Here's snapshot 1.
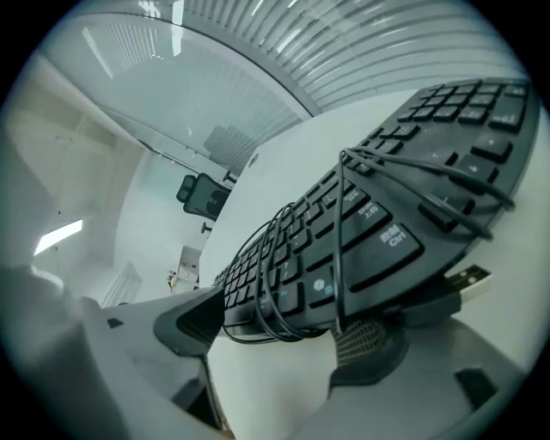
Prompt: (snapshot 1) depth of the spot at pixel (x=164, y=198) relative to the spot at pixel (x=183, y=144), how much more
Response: It's 1.338 m farther away.

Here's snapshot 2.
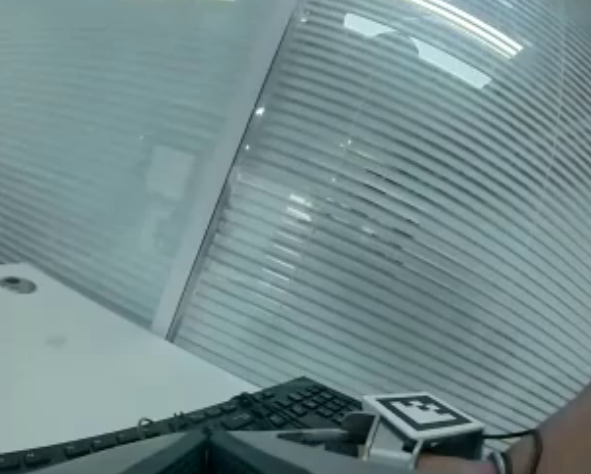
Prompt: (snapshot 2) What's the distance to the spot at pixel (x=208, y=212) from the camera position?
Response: About 0.443 m.

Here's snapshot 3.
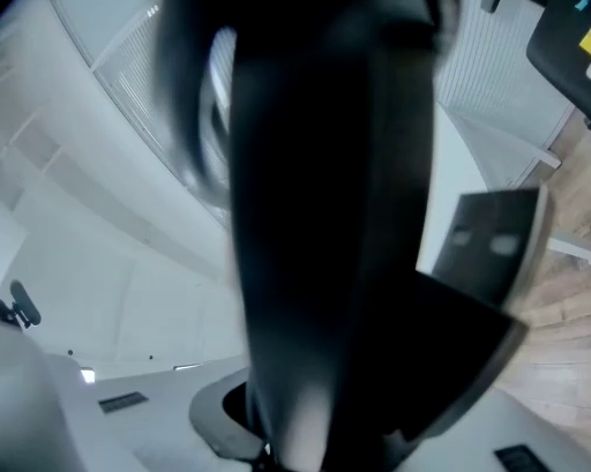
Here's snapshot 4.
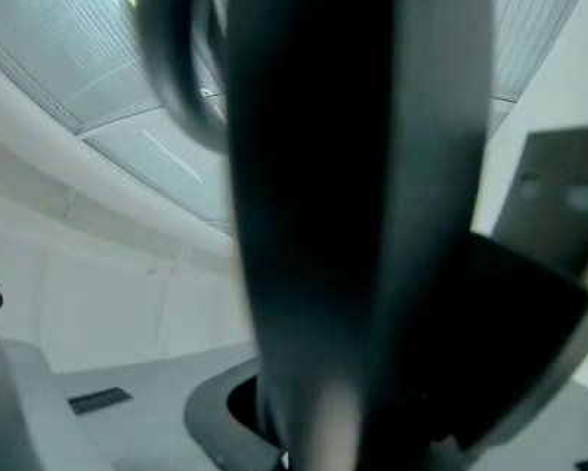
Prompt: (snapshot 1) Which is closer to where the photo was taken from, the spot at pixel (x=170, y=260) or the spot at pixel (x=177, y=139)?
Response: Closer: the spot at pixel (x=177, y=139)

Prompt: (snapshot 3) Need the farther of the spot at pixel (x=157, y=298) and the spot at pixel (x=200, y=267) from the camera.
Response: Probably the spot at pixel (x=200, y=267).

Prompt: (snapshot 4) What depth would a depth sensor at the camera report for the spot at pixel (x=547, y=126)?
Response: Approximately 0.196 m.

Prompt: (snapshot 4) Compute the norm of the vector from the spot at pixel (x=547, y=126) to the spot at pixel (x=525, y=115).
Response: Roughly 0.085 m in a straight line.

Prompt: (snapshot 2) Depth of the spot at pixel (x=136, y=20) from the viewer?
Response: It's roughly 0.451 m from the lens.

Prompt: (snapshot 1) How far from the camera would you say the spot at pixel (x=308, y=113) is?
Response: Roughly 0.249 m.

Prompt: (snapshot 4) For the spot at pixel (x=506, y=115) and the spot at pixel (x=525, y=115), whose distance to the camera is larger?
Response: I'd go with the spot at pixel (x=506, y=115).

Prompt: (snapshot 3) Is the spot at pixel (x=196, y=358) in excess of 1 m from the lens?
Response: yes

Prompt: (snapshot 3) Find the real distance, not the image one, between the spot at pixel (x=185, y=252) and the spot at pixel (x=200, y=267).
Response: I get 0.426 m.

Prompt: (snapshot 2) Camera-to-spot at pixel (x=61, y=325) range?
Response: I'd say 0.310 m.

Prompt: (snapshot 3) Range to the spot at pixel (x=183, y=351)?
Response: It's 2.117 m away.

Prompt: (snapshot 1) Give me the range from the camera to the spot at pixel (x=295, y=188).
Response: Roughly 0.194 m.

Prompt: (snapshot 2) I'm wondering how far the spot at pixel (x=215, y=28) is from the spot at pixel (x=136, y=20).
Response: Approximately 0.160 m.

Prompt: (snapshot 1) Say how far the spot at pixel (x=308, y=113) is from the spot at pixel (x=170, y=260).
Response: About 3.574 m apart.

